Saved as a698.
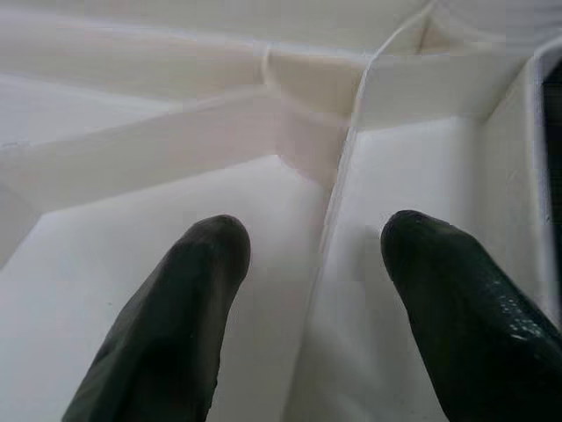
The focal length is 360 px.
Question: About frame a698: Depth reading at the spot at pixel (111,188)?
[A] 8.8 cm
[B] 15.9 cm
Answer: B

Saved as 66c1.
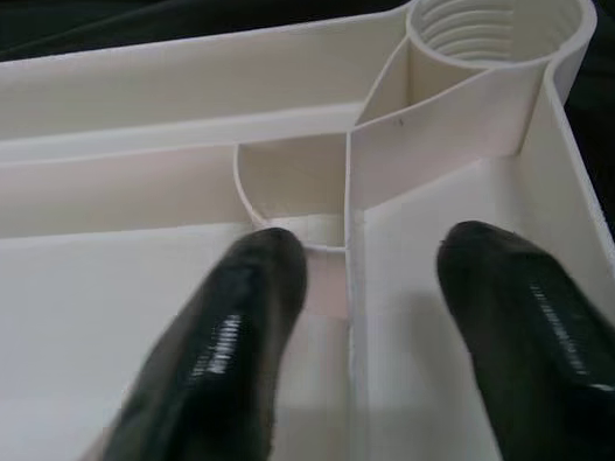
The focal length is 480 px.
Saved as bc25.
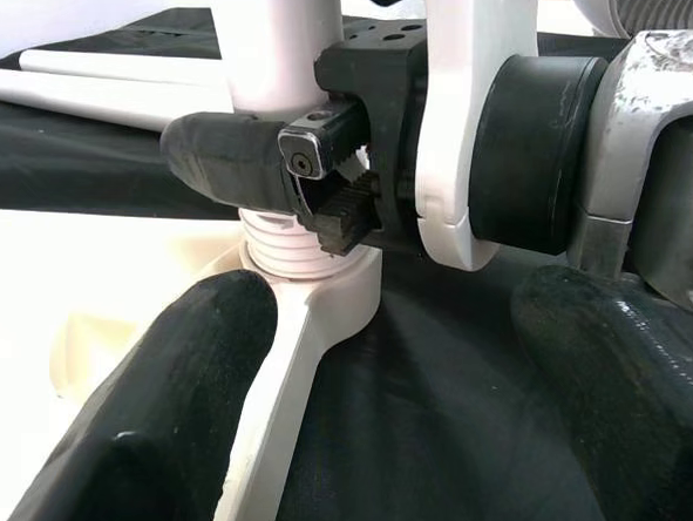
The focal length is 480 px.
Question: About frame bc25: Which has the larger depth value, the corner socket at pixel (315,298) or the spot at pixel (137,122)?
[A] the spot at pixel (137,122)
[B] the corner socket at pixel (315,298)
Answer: A

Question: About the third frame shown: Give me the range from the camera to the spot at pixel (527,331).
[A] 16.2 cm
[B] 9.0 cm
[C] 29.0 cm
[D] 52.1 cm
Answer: B

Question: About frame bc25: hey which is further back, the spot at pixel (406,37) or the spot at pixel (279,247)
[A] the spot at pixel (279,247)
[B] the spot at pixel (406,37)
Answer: A

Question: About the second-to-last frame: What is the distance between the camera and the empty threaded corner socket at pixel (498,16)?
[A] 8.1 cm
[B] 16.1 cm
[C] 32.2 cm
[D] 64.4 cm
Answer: B

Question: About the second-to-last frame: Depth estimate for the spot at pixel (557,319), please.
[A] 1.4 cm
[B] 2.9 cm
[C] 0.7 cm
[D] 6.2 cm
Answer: D

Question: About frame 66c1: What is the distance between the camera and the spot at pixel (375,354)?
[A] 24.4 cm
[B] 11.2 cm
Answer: B

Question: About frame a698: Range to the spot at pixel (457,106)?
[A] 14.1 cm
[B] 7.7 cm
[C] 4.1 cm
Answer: A

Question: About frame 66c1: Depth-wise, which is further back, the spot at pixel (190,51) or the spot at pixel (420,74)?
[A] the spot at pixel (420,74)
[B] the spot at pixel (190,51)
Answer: B

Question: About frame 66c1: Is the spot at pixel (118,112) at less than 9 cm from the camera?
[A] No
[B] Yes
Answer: A

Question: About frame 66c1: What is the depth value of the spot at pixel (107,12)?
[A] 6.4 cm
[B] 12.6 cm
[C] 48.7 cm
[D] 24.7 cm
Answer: D

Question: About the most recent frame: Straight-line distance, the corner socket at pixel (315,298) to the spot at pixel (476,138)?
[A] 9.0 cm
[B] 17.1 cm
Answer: A

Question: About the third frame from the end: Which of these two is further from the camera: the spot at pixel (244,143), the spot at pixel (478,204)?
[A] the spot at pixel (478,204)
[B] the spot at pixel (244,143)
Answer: B

